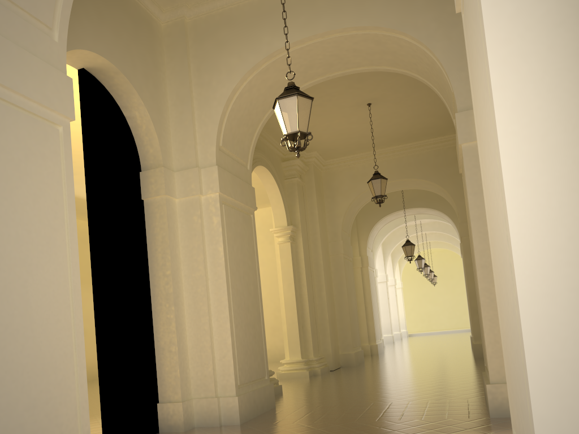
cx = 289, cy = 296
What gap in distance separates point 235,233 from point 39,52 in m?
4.06

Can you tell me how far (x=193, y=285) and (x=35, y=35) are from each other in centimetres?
397

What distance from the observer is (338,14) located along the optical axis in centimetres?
716

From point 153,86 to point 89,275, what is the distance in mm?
14861

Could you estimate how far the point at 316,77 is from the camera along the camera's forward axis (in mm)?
8509

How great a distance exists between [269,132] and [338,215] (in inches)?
151

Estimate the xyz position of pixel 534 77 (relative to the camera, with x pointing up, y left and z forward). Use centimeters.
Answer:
(96, -107, 217)

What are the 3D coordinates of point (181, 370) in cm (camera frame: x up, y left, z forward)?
(-112, 162, 746)

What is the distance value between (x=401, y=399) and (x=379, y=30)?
574 cm

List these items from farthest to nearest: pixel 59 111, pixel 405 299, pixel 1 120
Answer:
pixel 405 299
pixel 59 111
pixel 1 120

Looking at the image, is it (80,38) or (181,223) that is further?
(181,223)

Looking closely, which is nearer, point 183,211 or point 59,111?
point 59,111

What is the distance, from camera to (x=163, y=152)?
301 inches

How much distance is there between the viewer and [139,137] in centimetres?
761

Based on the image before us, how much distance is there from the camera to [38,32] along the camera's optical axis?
14.8 ft

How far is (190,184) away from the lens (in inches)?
304

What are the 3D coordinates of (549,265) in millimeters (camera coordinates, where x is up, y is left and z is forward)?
(132, -1117, 2125)

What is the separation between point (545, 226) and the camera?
214 centimetres

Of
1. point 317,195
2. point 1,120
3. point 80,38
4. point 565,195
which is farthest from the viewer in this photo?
point 317,195

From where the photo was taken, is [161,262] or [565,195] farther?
[161,262]

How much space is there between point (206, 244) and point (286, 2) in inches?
151

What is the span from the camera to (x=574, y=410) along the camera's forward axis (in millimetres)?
2076

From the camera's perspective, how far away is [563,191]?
212 cm
